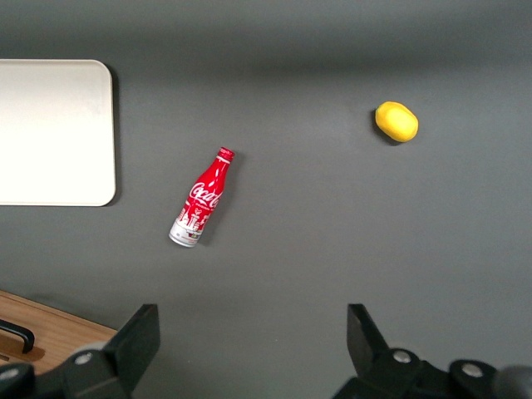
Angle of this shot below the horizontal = 84 deg
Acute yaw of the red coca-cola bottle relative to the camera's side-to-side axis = 62 deg
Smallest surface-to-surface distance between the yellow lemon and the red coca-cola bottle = 25.7 cm
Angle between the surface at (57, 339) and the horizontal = 84 deg
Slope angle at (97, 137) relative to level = 0 deg
